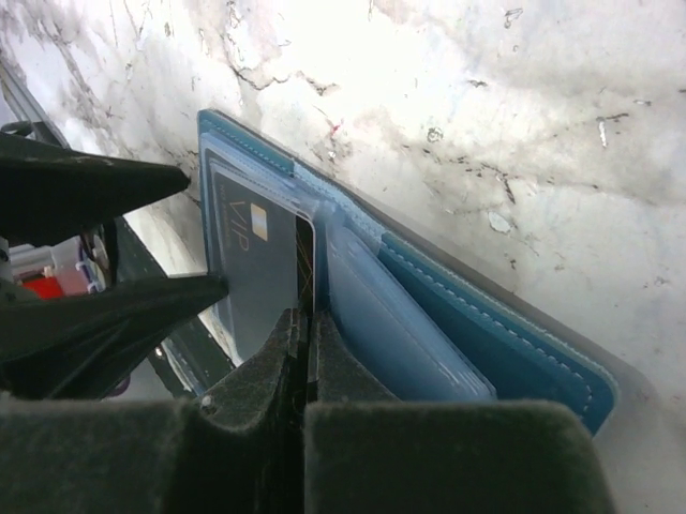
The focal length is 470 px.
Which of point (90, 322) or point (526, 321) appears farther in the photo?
point (90, 322)

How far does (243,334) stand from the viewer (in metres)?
0.20

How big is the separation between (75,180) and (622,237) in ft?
0.60

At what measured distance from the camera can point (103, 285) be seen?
1.414 feet

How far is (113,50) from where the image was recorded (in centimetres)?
23.6

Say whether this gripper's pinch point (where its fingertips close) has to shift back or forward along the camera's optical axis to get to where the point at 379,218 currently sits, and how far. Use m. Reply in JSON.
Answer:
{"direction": "back", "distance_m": 0.027}

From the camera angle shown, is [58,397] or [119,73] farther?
[119,73]

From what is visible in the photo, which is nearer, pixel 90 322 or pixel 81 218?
pixel 90 322

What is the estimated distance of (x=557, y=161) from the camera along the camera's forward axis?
83 millimetres

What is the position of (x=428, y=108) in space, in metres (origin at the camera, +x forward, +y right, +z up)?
(0.101, 0.018, 0.032)

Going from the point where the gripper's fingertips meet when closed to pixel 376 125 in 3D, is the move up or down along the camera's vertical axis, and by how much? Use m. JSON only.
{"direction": "up", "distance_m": 0.052}

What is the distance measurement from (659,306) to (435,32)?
65mm

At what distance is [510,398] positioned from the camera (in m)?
0.10

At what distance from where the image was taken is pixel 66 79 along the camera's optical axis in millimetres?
324

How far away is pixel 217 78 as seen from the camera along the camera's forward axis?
0.16m

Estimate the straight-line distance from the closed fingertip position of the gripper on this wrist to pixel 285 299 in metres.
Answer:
0.01

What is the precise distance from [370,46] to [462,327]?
0.07 metres

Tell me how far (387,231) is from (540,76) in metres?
0.05

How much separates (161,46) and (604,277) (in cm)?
18.6

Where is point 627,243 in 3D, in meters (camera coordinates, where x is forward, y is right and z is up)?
(0.079, 0.047, 0.002)

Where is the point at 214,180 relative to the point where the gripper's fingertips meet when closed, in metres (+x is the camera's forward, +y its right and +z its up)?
(0.022, -0.038, 0.048)

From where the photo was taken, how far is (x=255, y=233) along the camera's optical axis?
6.26 inches

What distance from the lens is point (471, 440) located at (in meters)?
0.03

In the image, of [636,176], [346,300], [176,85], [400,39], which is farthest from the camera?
[176,85]

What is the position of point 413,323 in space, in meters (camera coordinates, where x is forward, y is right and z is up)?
(0.107, 0.016, -0.015)

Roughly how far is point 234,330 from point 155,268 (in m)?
0.12

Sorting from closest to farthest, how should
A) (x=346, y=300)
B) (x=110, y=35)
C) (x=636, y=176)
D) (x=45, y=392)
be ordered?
1. (x=636, y=176)
2. (x=346, y=300)
3. (x=45, y=392)
4. (x=110, y=35)
